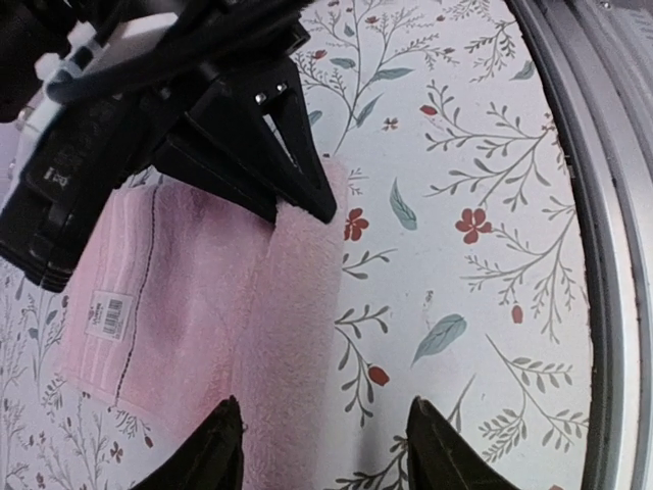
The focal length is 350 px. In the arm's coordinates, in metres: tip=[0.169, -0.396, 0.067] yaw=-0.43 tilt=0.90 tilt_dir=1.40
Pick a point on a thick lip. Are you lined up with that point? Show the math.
Thick lip: pixel (597, 81)
Going straight down, the gripper lands at: (366, 404)
Gap right in the picture ≈ 0.171 m
Gap up in the picture ≈ 0.171 m
Picture right, in the arm's axes = (cos(yaw), sin(yaw)) = (cos(-0.43), sin(-0.43)) = (0.909, -0.417)
Picture up, in the arm's axes = (-sin(yaw), cos(yaw)) = (0.417, 0.909)
Move = gap right · picture right + gap up · picture up = 0.171 · (0.909, -0.417) + 0.171 · (0.417, 0.909) = (0.227, 0.084) m
New position = tip + move = (0.169, -0.396) + (0.227, 0.084) = (0.396, -0.312) m
Distance to move = √(0.227² + 0.084²) = 0.242 m
Lined up (within 0.02 m)? 0.242 ≥ 0.02, so no
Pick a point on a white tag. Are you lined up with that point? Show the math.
White tag: pixel (109, 308)
Going straight down, the gripper lands at: (366, 404)
Gap right in the picture ≈ -0.184 m
Gap up in the picture ≈ 0.052 m
Picture right, in the arm's axes = (cos(yaw), sin(yaw)) = (cos(-0.43), sin(-0.43)) = (0.909, -0.417)
Picture up, in the arm's axes = (-sin(yaw), cos(yaw)) = (0.417, 0.909)
Move = gap right · picture right + gap up · picture up = -0.184 · (0.909, -0.417) + 0.052 · (0.417, 0.909) = (-0.146, 0.124) m
New position = tip + move = (0.169, -0.396) + (-0.146, 0.124) = (0.023, -0.272) m
Distance to move = √((-0.146)² + 0.124²) = 0.192 m
Lined up (within 0.02 m)? 0.192 ≥ 0.02, so no
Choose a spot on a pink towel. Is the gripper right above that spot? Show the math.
Pink towel: pixel (202, 303)
Going straight down, the gripper lands at: (366, 404)
Gap right in the picture ≈ -0.090 m
Gap up in the picture ≈ 0.052 m
Picture right, in the arm's axes = (cos(yaw), sin(yaw)) = (cos(-0.43), sin(-0.43)) = (0.909, -0.417)
Picture up, in the arm's axes = (-sin(yaw), cos(yaw)) = (0.417, 0.909)
Move = gap right · picture right + gap up · picture up = -0.090 · (0.909, -0.417) + 0.052 · (0.417, 0.909) = (-0.060, 0.085) m
New position = tip + move = (0.169, -0.396) + (-0.060, 0.085) = (0.109, -0.311) m
Distance to move = √((-0.060)² + 0.085²) = 0.104 m
Lined up (within 0.02 m)? 0.104 ≥ 0.02, so no
